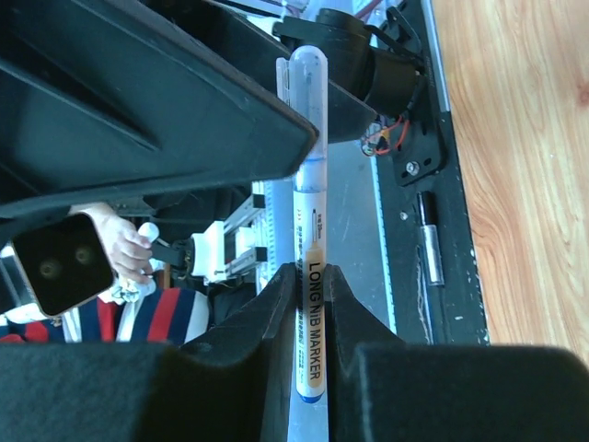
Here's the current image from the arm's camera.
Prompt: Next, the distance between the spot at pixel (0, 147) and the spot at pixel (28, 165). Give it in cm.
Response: Approximately 0.9 cm.

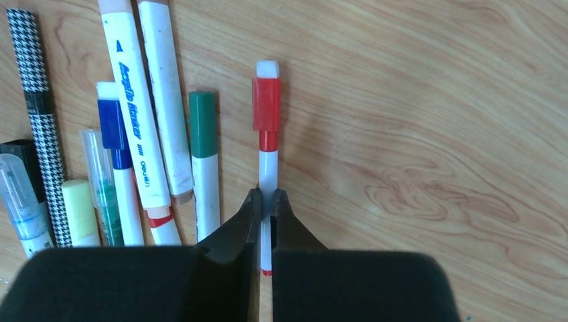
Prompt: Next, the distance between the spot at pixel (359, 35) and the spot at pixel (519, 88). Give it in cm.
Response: Approximately 7.9 cm.

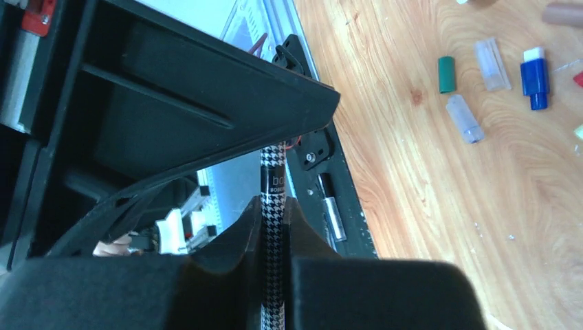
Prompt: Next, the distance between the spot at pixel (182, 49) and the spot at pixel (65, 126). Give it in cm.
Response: Approximately 4.3 cm.

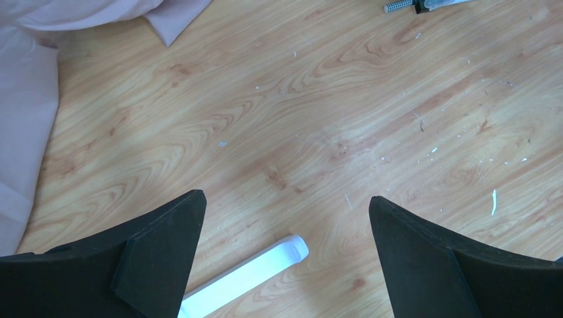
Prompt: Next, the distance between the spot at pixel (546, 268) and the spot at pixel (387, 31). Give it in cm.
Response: Approximately 38.6 cm.

